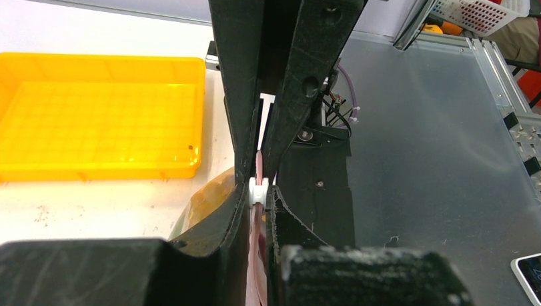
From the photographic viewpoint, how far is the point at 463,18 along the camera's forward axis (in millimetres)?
874

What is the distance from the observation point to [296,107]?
0.453ft

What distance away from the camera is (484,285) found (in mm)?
450

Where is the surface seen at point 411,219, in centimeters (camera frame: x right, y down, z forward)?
(24.6, 11.5, 49.7)

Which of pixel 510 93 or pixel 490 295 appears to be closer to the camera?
pixel 490 295

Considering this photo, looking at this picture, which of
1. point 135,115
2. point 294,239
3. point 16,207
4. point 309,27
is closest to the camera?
point 294,239

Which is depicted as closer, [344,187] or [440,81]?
[344,187]

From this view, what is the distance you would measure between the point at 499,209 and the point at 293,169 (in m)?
0.39

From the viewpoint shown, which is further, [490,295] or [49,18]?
[49,18]

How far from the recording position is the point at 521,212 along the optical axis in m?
0.53

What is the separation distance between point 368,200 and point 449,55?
52.7 centimetres

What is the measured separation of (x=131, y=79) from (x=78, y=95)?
0.10m

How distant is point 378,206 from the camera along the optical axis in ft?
1.65

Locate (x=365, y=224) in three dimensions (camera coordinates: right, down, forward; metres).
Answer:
(0.160, 0.120, 0.481)

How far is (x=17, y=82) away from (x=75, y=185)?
270 mm

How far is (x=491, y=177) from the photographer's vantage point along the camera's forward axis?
0.57 metres

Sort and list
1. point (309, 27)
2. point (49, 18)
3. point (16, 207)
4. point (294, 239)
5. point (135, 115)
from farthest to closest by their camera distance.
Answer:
point (49, 18), point (135, 115), point (16, 207), point (309, 27), point (294, 239)

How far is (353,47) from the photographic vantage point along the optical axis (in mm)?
738

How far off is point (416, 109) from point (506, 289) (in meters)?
0.37

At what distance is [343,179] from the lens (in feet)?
1.71

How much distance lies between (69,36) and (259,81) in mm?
719

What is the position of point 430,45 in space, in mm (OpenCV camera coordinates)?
(433, -292, 779)

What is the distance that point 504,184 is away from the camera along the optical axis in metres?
0.56
